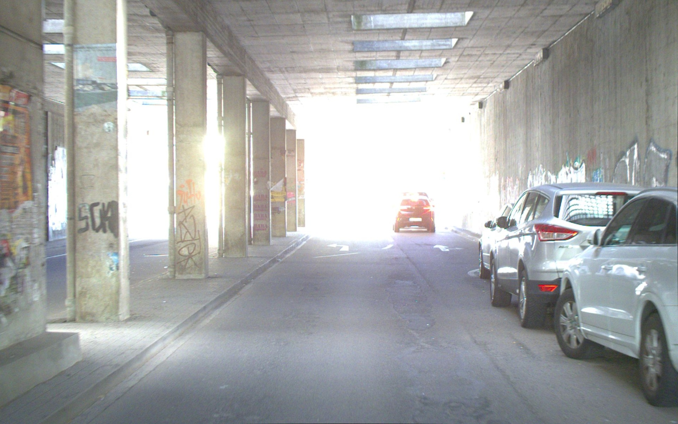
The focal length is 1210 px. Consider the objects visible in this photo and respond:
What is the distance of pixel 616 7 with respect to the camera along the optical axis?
21.5 metres

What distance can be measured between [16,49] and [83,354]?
2554 mm

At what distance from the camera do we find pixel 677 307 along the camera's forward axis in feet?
27.3

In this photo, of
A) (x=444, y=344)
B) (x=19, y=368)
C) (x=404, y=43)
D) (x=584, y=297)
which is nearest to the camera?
(x=19, y=368)

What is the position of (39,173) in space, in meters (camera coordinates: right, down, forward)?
(-2.35, -0.27, 9.54)

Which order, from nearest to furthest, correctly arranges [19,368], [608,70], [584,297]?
[19,368] → [584,297] → [608,70]

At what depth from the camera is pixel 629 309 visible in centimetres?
957

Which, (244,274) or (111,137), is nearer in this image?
(111,137)

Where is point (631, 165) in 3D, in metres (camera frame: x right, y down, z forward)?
(5.12, -0.72, 21.00)

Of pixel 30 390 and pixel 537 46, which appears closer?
pixel 30 390

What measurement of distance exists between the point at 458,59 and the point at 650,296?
22162 millimetres

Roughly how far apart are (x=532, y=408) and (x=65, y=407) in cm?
334

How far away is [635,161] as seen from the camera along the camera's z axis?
67.8 feet

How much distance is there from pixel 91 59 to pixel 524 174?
2437 centimetres

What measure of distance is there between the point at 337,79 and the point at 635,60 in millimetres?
14763

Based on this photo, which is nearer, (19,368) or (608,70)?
(19,368)

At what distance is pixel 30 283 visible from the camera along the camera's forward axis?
9.38 m

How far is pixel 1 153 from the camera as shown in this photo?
8574 millimetres

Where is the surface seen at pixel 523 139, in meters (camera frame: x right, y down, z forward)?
(5.56, -2.03, 35.97)

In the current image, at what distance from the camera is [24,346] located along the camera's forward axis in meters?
9.14

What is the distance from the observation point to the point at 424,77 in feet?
118

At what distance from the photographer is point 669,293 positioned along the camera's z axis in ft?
27.8

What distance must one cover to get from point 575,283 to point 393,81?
25081 mm
